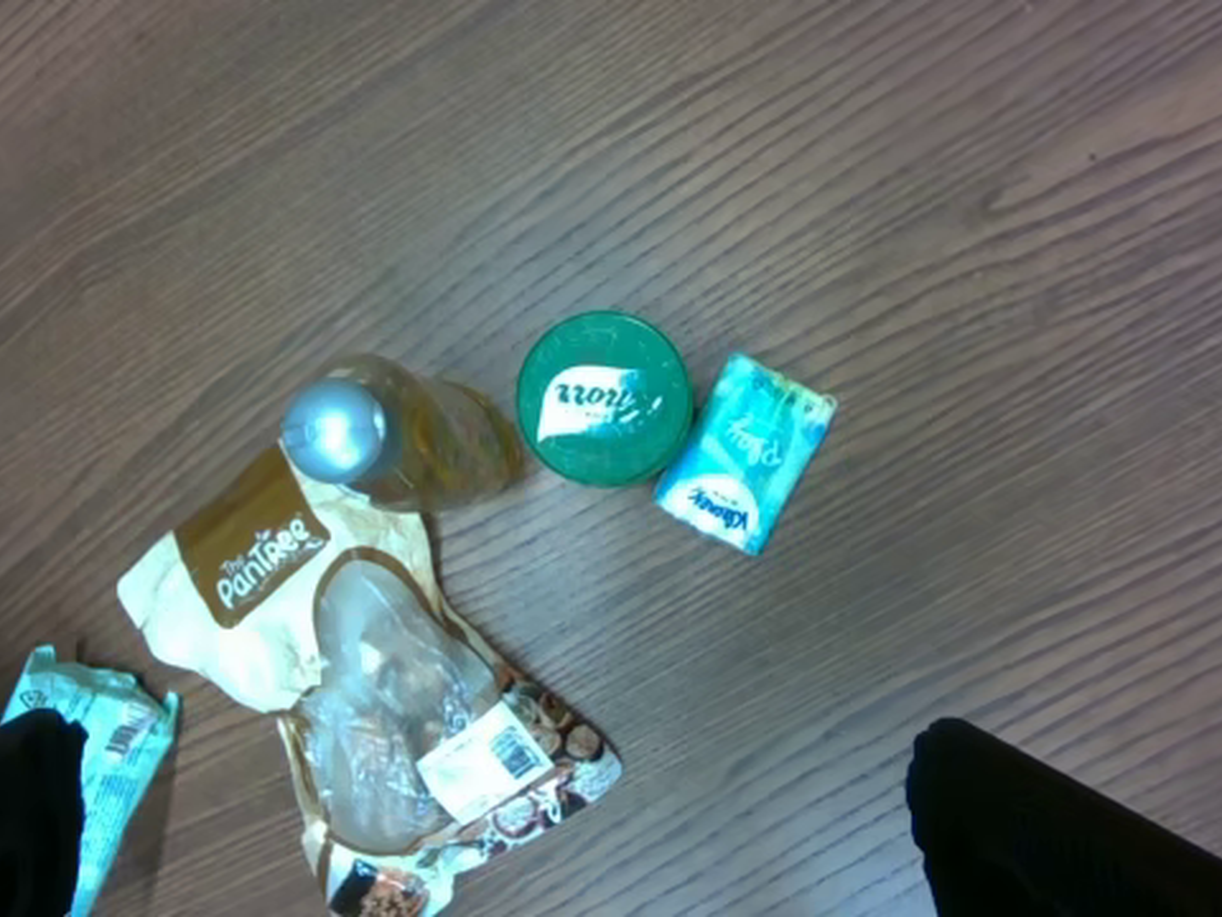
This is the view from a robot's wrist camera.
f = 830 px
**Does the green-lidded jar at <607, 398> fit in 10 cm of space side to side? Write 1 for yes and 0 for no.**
1

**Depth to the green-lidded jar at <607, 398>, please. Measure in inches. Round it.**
About 12 in

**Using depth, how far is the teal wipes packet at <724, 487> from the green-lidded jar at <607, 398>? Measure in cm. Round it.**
About 8 cm

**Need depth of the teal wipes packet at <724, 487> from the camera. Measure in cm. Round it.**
About 35 cm

